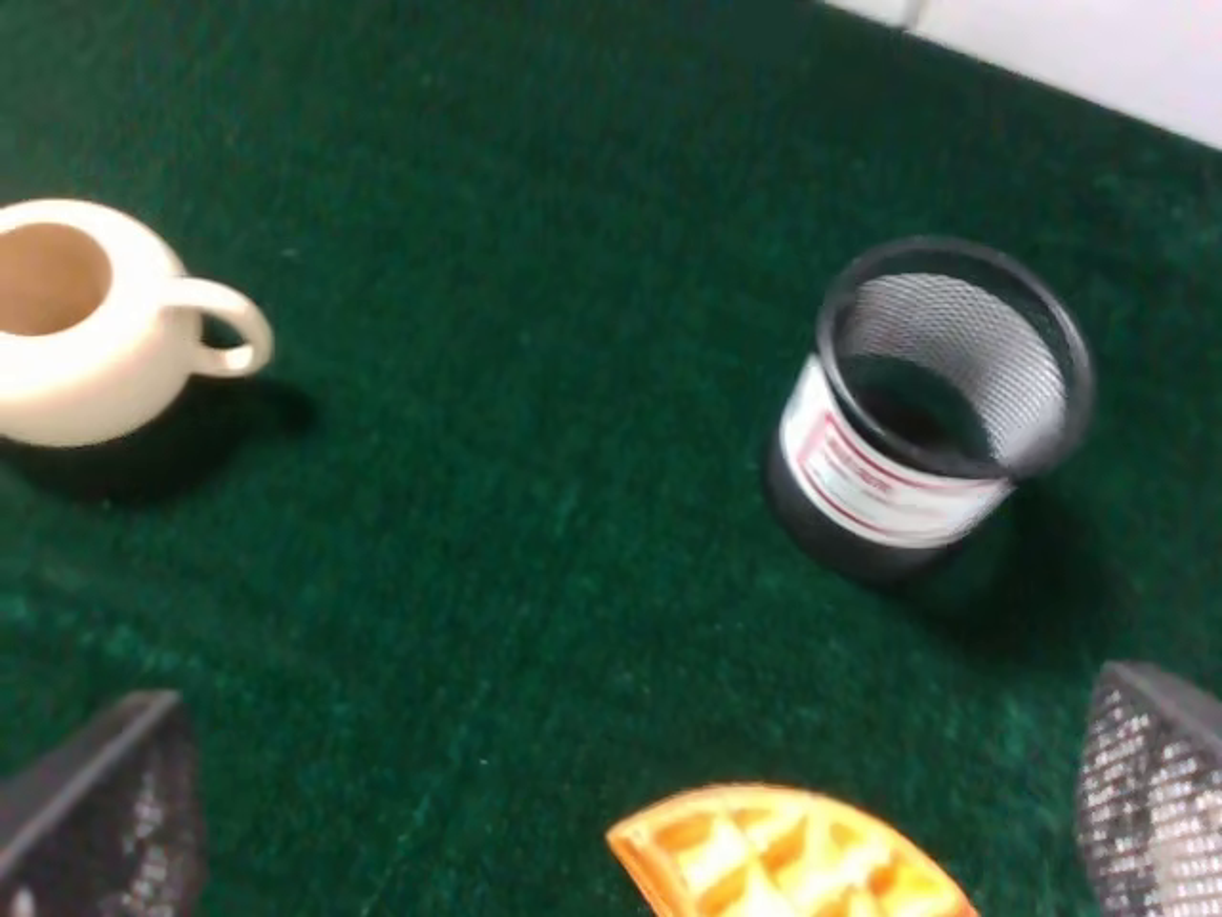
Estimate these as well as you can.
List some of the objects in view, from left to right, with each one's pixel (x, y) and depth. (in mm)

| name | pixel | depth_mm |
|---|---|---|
| cream toy cup | [102, 319] | 378 |
| black mesh pen holder | [109, 822] | 93 |
| orange toy waffle | [716, 851] | 351 |
| black mesh pen holder | [942, 377] | 438 |
| black mesh pen holder | [1150, 782] | 101 |

